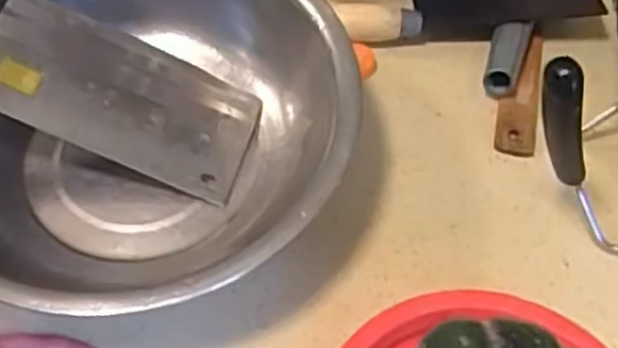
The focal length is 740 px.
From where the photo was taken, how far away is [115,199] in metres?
0.50

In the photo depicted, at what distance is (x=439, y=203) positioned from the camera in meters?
0.51

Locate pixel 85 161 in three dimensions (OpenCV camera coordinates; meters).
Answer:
(-0.156, -0.009, 0.511)

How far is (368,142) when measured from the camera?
0.54 meters

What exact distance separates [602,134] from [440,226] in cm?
15.0

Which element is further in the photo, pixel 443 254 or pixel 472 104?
pixel 472 104

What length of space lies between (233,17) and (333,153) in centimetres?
16.2

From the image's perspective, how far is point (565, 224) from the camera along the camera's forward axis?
0.51m

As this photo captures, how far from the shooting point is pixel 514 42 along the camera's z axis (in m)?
0.55

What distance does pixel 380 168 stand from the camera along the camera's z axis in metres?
0.53

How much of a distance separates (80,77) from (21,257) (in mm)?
127

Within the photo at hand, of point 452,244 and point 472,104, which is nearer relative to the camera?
point 452,244

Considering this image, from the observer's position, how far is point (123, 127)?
494 millimetres

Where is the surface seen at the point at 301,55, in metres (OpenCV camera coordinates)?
(-0.005, -0.082, 0.512)

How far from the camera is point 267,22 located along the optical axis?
20.68 inches

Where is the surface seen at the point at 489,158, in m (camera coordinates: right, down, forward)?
(0.129, -0.012, 0.532)

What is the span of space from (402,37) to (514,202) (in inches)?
6.26

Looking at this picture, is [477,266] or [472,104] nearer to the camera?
[477,266]

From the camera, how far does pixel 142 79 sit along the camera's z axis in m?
0.51

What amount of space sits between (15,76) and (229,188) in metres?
0.16

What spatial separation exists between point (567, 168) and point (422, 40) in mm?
185
